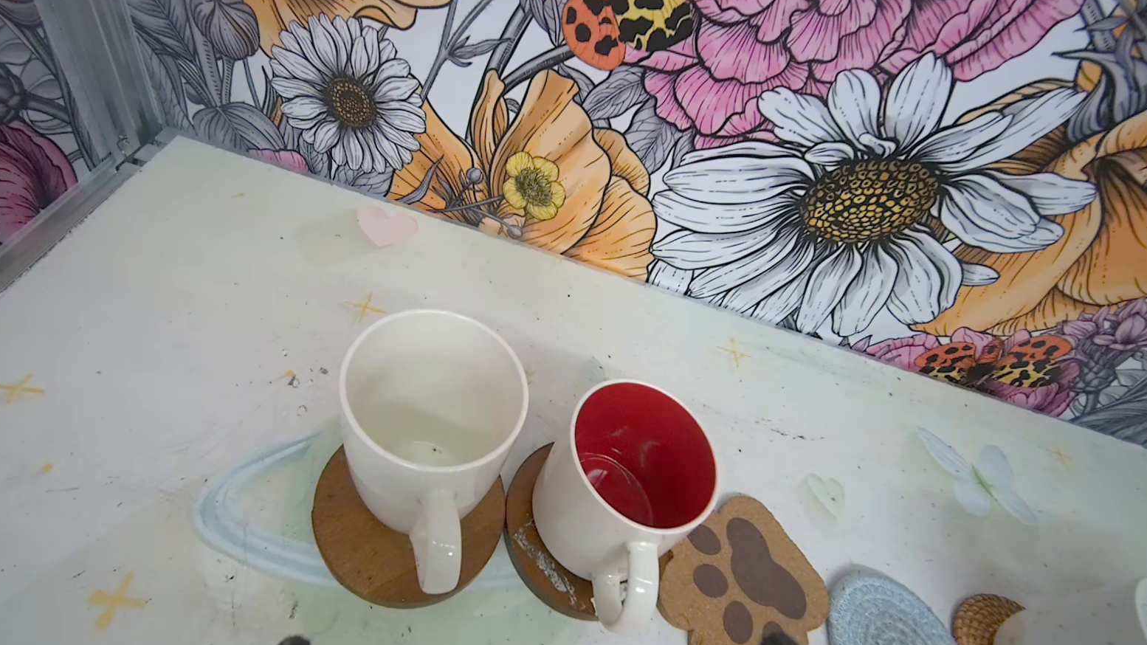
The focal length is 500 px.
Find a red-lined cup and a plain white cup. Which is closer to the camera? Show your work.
Red-lined cup: at (627, 486), depth ≈ 33.1 cm
Plain white cup: at (430, 373), depth ≈ 26.2 cm
Comparison: 26.2 < 33.1
Answer: plain white cup
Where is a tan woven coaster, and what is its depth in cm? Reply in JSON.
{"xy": [986, 609], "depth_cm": 36.9}
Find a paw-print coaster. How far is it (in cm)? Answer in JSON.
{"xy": [740, 585], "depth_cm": 32.6}
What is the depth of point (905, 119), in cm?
38.1
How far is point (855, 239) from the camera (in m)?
0.456
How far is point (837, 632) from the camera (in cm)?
32.7
